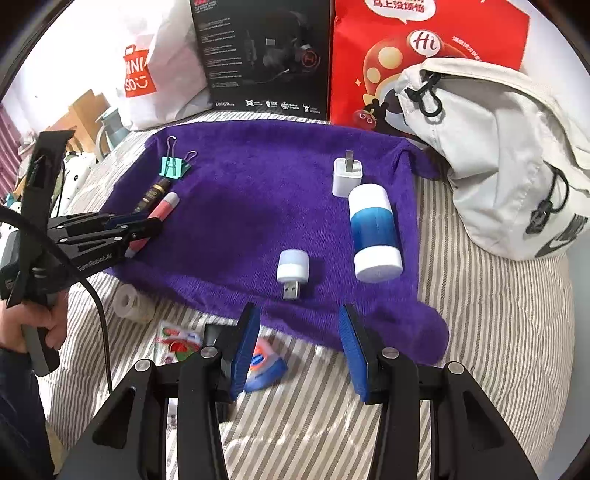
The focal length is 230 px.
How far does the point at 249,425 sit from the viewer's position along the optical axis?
0.417ft

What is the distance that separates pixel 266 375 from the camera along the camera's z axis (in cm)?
13.0

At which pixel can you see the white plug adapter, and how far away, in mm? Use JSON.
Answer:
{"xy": [347, 177], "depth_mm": 192}

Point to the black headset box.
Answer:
(264, 55)

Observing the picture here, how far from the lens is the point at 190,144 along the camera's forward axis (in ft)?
0.86

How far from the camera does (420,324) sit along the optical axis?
0.12 meters

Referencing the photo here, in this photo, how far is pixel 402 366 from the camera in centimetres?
6.6

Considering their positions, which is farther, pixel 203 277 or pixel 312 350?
pixel 203 277

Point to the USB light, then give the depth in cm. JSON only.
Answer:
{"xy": [292, 268], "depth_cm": 15.8}

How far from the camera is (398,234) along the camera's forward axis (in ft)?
0.56

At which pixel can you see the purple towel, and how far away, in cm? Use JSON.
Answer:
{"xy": [240, 207], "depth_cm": 21.4}

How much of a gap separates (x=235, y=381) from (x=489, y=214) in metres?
0.23

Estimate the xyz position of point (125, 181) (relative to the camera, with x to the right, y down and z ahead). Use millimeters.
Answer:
(-220, -88, 214)

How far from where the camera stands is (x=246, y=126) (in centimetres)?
24.1

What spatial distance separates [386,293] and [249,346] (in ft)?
0.37

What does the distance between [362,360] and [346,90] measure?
0.947 feet

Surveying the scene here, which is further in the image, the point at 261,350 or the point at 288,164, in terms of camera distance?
the point at 288,164

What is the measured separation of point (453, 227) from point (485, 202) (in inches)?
2.05

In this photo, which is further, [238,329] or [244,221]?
[244,221]

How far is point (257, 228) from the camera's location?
7.93 inches

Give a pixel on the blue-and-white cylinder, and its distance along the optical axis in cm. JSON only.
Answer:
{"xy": [374, 236], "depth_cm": 15.4}

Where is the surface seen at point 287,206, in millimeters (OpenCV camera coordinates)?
(-11, -42, 212)
